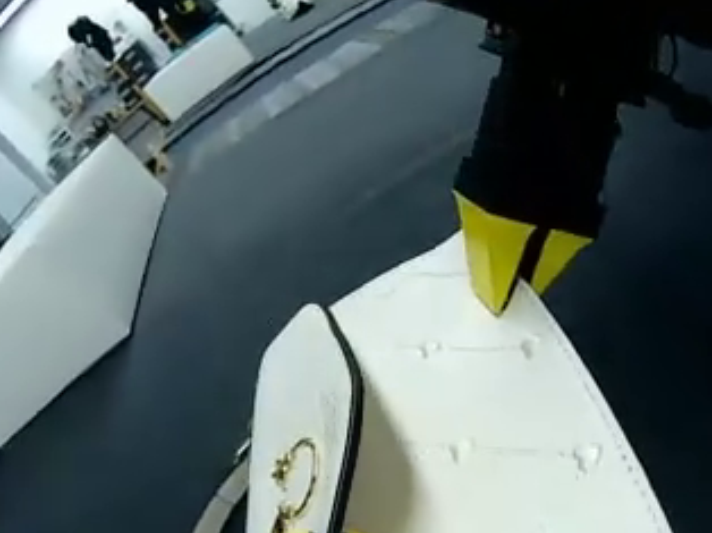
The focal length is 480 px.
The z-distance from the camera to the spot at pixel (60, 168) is 4.869 metres.
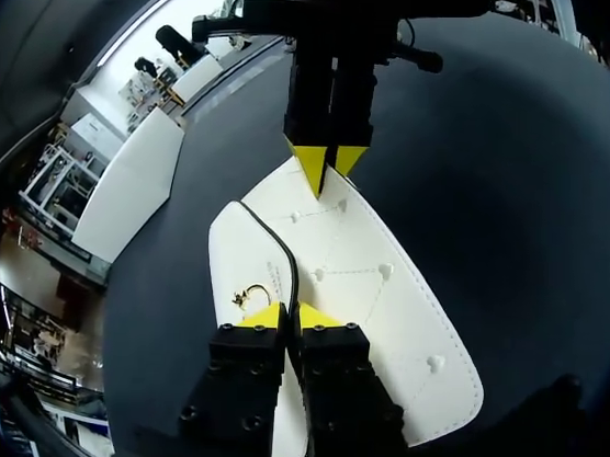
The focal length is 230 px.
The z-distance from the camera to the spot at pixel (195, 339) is 0.215 metres.
